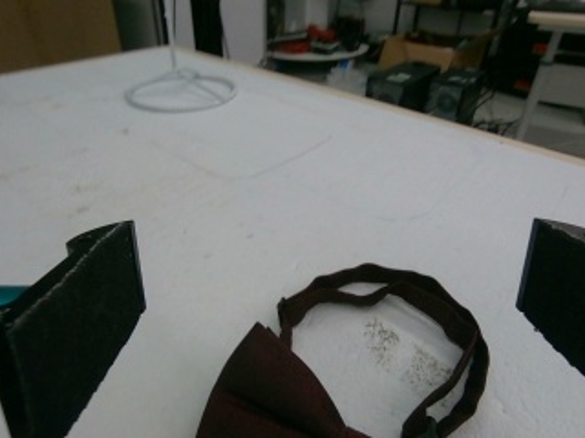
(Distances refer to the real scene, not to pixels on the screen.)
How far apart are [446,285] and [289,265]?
9.2 cm

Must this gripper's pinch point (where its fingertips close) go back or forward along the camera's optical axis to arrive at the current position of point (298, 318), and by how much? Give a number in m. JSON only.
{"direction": "forward", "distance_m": 0.094}

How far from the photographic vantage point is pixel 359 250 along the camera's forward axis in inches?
10.03

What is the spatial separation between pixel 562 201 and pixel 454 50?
91.62 inches

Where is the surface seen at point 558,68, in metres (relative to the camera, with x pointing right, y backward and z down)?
(1.019, -1.525, -0.578)

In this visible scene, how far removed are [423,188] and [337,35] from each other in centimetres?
312.5

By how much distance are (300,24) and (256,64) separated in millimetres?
604

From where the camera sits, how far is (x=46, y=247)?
9.87 inches

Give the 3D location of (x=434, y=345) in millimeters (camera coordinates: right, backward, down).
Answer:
(70, -196, 63)

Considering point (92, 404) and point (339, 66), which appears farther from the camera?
point (339, 66)

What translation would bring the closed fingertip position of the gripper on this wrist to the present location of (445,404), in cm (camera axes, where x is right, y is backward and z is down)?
(5.9, -5.9, 7.4)

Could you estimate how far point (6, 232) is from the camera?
0.26m

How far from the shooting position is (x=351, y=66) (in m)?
3.08

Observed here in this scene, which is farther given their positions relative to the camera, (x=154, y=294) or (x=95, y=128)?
(x=95, y=128)

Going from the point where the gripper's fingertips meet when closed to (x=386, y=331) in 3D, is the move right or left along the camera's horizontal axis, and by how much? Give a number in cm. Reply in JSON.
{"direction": "right", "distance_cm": 4.1}

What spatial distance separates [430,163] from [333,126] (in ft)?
0.37

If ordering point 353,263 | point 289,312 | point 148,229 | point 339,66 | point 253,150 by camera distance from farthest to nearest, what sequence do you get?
point 339,66 → point 253,150 → point 148,229 → point 353,263 → point 289,312

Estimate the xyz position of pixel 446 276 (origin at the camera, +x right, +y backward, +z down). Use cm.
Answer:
(9.2, -23.8, 3.4)

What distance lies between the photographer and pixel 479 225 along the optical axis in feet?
0.92

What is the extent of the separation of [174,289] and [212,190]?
0.11 m

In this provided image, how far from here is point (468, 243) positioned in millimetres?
263

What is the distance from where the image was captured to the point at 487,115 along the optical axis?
7.083 ft

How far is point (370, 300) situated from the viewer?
0.708 ft

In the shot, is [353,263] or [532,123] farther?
[532,123]

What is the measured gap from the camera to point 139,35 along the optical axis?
6.841ft

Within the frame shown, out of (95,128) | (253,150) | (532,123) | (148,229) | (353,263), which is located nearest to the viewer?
(353,263)

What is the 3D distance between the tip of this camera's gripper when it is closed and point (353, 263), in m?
0.14
